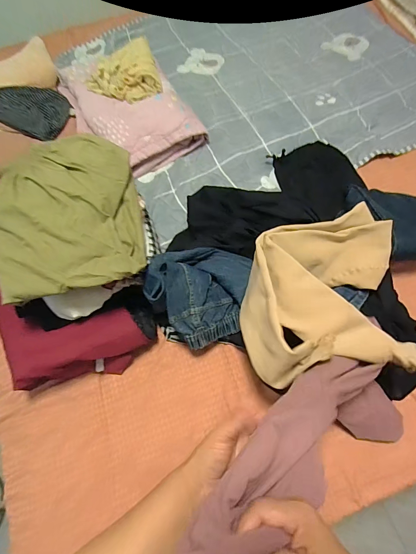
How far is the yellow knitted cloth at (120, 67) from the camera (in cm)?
96.4
